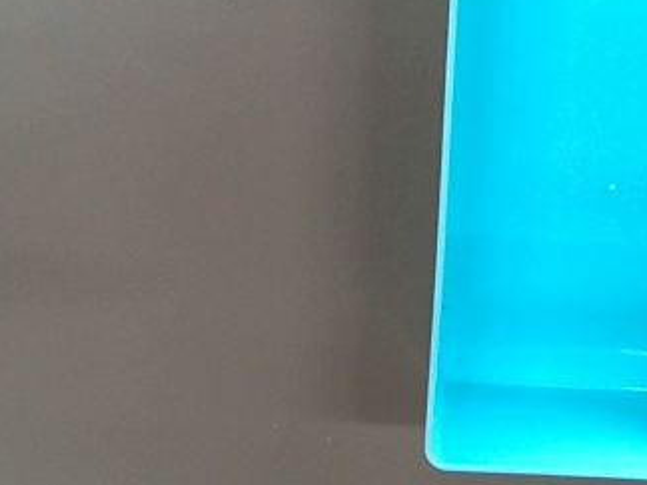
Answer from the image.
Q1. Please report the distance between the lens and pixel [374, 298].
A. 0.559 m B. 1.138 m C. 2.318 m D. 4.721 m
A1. A.

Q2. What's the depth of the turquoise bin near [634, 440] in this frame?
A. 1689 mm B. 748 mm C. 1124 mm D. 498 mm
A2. D.

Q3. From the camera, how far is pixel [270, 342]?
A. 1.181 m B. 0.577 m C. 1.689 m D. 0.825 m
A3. B.

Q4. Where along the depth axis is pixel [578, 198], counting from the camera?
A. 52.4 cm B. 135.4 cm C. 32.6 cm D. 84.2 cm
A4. A.

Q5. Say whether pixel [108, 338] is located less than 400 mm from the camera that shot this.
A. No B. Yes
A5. A.

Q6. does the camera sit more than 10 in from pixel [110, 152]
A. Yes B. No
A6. A.

